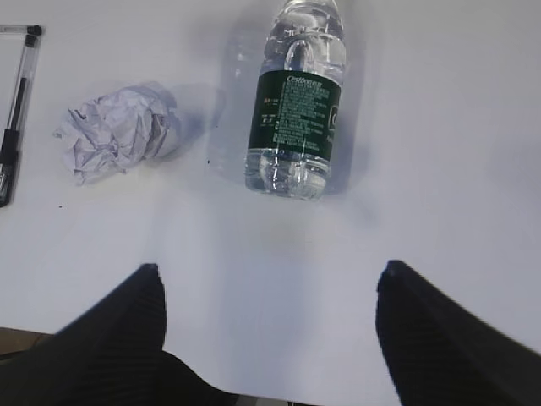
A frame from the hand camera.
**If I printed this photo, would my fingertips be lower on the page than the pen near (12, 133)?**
Yes

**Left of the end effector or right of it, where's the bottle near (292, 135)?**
right

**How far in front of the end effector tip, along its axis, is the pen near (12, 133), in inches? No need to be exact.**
10

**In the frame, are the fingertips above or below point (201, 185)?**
Below

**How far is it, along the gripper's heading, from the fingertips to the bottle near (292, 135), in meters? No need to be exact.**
0.16

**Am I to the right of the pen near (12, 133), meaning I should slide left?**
Yes

